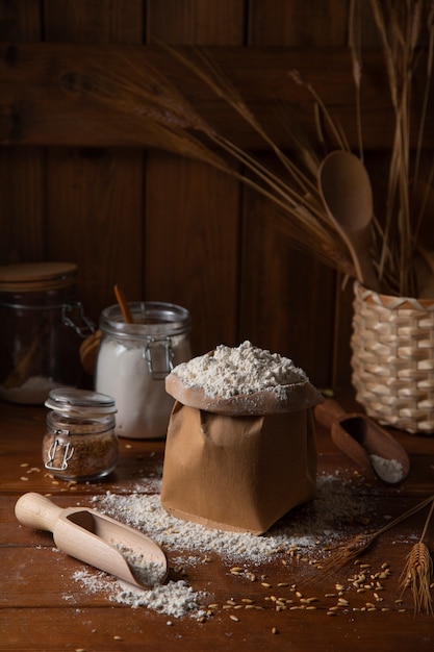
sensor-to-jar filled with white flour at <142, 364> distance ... 5 ft.
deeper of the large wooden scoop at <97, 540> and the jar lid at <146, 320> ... The jar lid.
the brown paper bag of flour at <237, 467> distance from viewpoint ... 5 ft.
